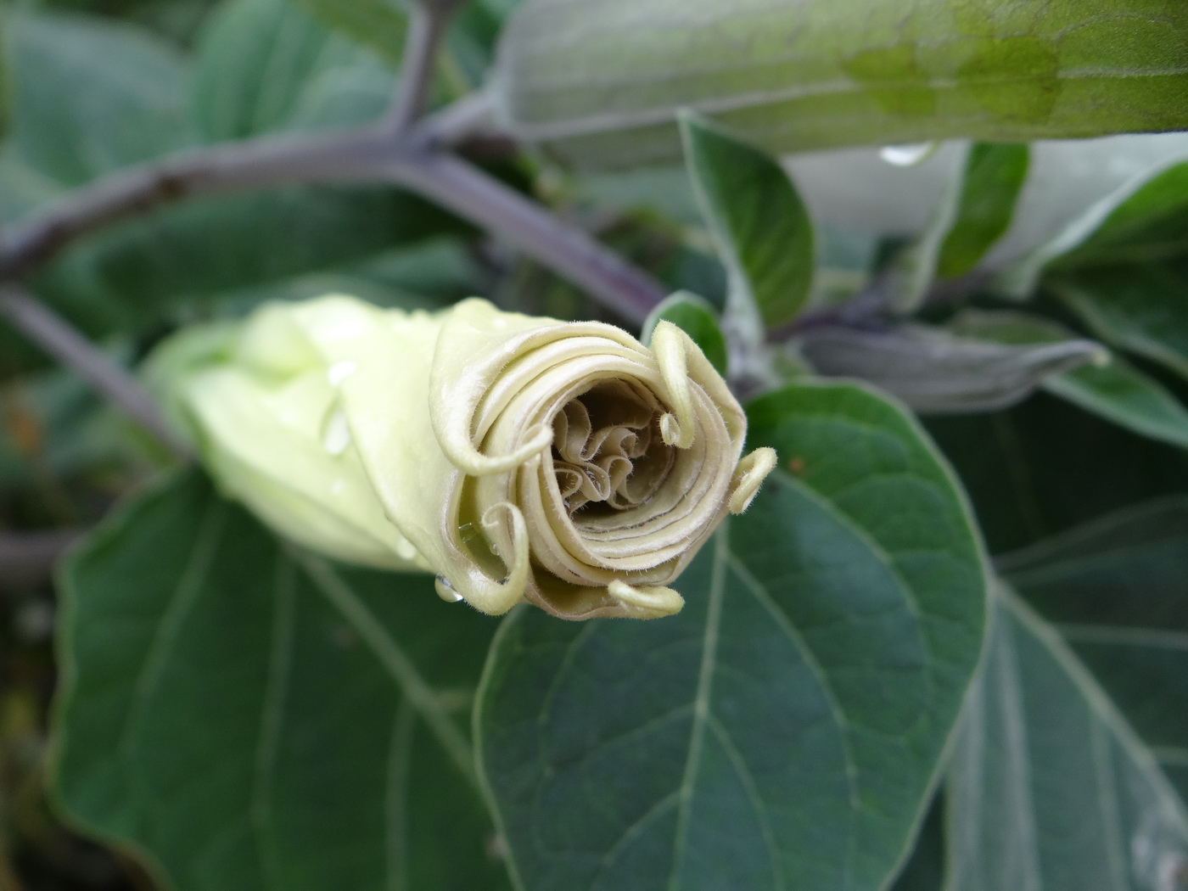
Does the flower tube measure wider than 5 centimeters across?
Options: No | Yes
No
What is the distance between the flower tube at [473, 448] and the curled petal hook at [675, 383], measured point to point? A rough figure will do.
2 centimeters
